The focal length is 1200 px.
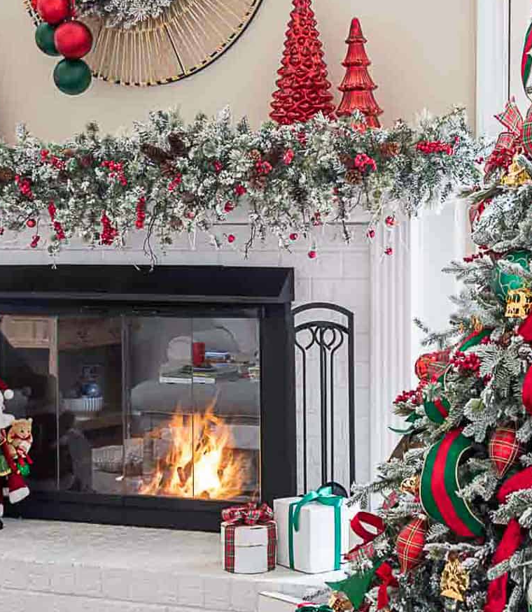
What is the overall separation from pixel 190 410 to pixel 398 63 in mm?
1259

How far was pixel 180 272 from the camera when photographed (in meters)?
3.73

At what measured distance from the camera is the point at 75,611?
3.56m

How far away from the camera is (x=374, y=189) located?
10.5ft

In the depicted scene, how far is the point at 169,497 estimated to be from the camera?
3.85 m

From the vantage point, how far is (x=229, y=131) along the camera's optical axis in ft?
10.8

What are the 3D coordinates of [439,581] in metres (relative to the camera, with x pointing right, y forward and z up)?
(0.27, 1.89, -0.43)

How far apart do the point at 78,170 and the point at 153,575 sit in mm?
1181

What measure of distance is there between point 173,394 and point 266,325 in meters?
0.41

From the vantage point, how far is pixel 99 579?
11.6ft

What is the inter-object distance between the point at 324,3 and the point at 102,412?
4.87 ft

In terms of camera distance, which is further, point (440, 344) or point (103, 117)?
point (103, 117)

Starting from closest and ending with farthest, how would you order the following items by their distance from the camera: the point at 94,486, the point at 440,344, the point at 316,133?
the point at 440,344 → the point at 316,133 → the point at 94,486

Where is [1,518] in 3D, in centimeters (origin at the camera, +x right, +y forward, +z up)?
(-85, 391, -68)

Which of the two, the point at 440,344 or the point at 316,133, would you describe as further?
the point at 316,133

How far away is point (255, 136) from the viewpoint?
327 cm

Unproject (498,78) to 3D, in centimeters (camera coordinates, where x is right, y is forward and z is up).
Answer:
(65, 332, 64)

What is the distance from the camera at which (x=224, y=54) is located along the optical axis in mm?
3609

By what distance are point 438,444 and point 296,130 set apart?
1.51 meters

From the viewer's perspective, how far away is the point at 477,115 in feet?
11.0

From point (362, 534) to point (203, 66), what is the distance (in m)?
1.92

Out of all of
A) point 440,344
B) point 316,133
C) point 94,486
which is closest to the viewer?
point 440,344
